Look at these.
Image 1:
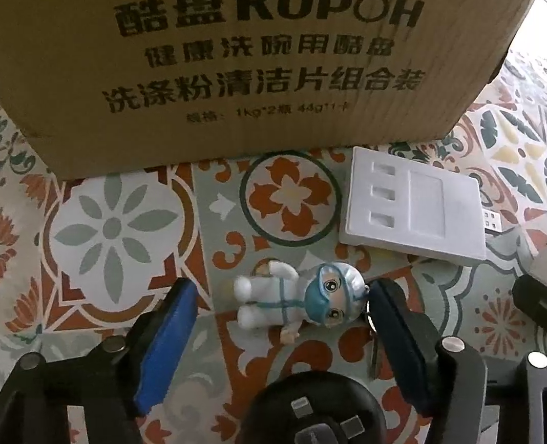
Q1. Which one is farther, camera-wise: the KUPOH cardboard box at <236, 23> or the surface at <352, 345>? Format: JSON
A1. {"estimate": "surface at <352, 345>"}

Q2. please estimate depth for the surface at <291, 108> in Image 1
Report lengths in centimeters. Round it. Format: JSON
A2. {"estimate_cm": 13}

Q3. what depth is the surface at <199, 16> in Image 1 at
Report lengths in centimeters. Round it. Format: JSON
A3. {"estimate_cm": 8}

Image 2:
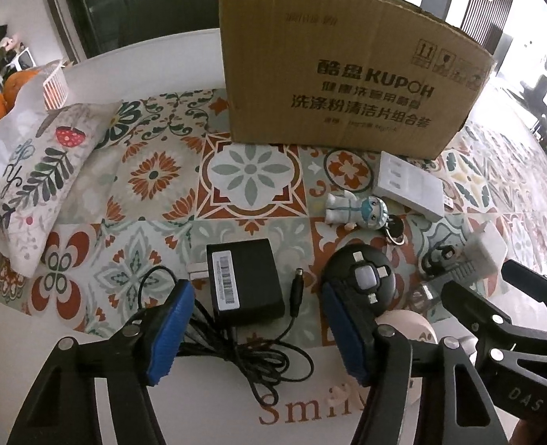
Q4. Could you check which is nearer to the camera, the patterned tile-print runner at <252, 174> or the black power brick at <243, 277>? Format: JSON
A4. {"estimate": "black power brick"}

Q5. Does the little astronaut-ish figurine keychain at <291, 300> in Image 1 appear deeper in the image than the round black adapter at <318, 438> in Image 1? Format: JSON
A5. {"estimate": true}

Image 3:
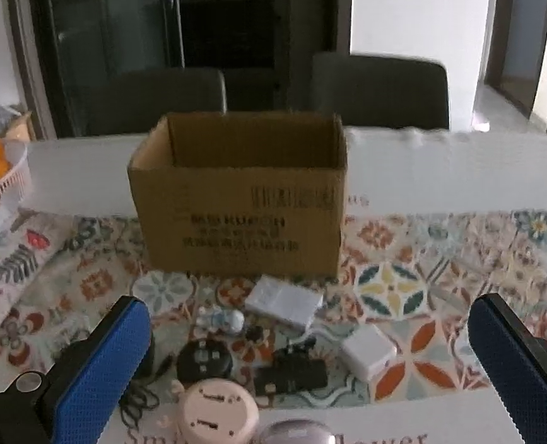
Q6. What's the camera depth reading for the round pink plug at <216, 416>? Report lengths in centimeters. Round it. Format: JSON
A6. {"estimate_cm": 30}

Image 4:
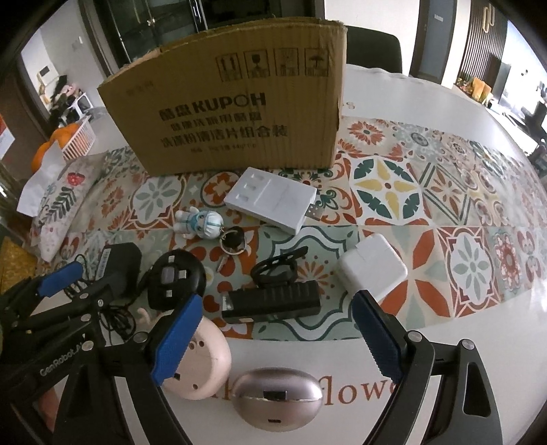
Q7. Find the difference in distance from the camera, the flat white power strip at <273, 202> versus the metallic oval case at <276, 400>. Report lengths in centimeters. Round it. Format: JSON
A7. {"estimate_cm": 8}

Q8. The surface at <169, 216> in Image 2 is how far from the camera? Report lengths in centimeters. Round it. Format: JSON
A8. {"estimate_cm": 19}

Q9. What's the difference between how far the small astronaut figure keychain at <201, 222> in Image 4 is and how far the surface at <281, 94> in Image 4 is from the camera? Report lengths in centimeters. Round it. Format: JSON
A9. {"estimate_cm": 4}

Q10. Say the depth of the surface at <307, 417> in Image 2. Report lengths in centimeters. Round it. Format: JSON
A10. {"estimate_cm": 12}

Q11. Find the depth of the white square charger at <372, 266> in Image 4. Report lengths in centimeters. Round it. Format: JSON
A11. {"estimate_cm": 14}

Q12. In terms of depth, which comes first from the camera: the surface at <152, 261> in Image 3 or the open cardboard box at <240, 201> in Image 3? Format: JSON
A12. {"estimate": "open cardboard box at <240, 201> in Image 3"}

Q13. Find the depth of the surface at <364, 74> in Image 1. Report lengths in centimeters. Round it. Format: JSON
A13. {"estimate_cm": 11}

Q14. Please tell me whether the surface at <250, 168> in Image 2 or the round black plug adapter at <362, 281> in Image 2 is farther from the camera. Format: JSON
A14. {"estimate": "surface at <250, 168> in Image 2"}

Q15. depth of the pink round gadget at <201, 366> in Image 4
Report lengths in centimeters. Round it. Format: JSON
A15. {"estimate_cm": 11}

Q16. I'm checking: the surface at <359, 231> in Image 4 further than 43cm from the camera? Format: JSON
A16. {"estimate": false}

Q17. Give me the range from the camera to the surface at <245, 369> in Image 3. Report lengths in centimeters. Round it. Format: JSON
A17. {"estimate_cm": 37}

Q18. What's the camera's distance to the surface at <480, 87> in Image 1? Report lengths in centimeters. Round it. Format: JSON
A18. {"estimate_cm": 12}

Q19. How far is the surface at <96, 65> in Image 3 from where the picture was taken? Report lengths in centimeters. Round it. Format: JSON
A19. {"estimate_cm": 164}

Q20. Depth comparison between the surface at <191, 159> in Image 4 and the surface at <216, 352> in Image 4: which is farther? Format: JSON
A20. {"estimate": "surface at <191, 159> in Image 4"}

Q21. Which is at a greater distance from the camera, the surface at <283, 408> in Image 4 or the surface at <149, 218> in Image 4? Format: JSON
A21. {"estimate": "surface at <149, 218> in Image 4"}

